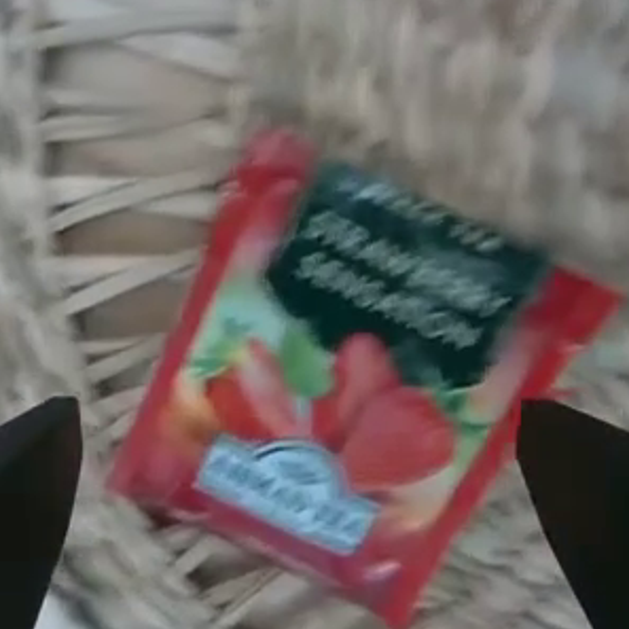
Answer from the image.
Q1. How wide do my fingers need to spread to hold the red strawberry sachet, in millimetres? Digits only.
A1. 64

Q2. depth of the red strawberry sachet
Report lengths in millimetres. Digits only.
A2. 120

